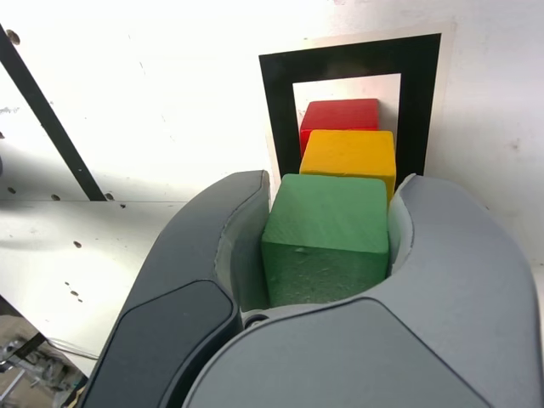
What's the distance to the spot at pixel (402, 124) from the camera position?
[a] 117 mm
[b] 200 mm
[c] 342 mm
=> b
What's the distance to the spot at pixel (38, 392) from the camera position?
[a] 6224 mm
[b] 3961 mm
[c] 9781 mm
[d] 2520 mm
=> d
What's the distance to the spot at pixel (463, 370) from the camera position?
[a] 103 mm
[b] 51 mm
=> b
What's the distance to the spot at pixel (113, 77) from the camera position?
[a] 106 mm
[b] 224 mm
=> b
